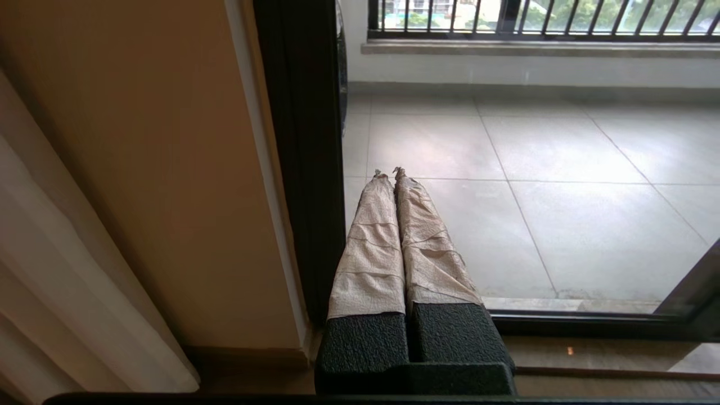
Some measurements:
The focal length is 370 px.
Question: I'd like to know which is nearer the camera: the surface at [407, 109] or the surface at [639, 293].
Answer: The surface at [639, 293]

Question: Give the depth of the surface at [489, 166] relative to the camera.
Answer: Approx. 154 cm

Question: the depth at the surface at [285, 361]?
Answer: Approx. 84 cm

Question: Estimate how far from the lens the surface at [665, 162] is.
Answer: Approx. 158 cm

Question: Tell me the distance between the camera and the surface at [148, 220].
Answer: Approx. 50 cm

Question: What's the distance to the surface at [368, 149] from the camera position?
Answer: Approx. 161 cm

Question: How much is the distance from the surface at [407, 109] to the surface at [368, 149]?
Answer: Approx. 41 cm

